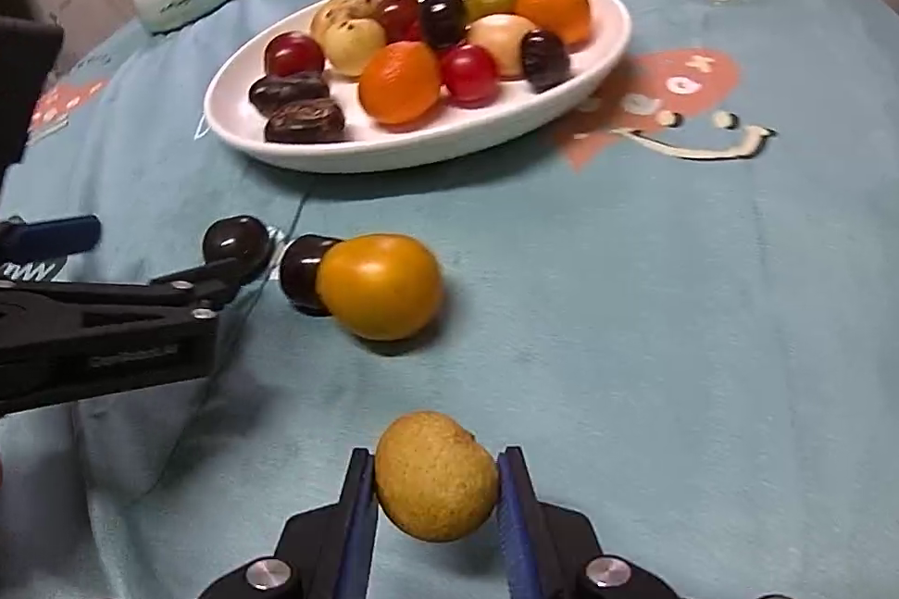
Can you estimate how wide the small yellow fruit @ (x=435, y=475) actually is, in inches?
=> 1.1 in.
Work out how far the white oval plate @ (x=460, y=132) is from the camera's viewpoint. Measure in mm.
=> 225 mm.
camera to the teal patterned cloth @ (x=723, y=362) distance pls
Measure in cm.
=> 16.6 cm.
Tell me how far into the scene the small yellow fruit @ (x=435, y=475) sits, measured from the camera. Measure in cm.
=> 10.6 cm.
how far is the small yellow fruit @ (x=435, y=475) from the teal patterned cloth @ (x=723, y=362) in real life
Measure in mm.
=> 110 mm.
